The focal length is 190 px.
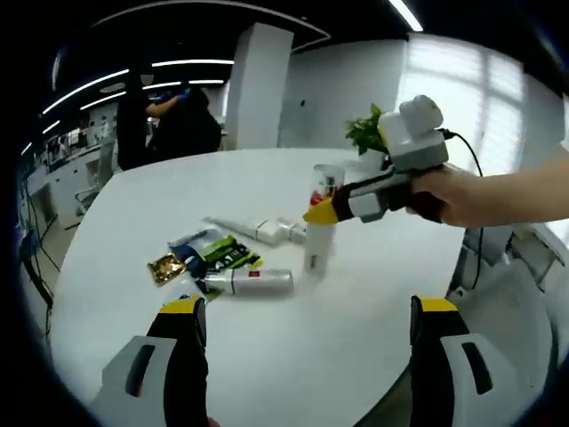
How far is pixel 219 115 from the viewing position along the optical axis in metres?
4.584

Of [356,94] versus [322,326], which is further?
[356,94]

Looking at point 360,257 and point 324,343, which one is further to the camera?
point 360,257

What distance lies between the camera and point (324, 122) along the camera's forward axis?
8.759ft

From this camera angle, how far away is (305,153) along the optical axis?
116.5cm

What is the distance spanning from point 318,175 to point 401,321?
9.48 inches

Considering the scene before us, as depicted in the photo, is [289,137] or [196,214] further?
[289,137]

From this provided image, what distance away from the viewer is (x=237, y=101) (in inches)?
86.85

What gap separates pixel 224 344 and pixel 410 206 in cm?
26.9

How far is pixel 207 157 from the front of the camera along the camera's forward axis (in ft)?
2.835

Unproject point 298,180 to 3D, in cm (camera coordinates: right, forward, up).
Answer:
(-1.5, 67.8, 14.2)

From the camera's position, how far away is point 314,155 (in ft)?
3.735

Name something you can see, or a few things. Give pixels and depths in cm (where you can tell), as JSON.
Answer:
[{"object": "bright window", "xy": [480, 88]}, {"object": "clear-capped bottle", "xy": [318, 233]}, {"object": "potted plant", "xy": [366, 134], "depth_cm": 88.1}]

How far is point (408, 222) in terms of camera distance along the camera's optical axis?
1.635ft

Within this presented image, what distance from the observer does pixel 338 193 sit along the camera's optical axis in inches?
8.25

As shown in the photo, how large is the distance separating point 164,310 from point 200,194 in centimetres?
48.6

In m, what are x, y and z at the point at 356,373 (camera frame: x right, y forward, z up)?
(0.062, 0.156, -0.177)

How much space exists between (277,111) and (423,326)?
3.123 metres
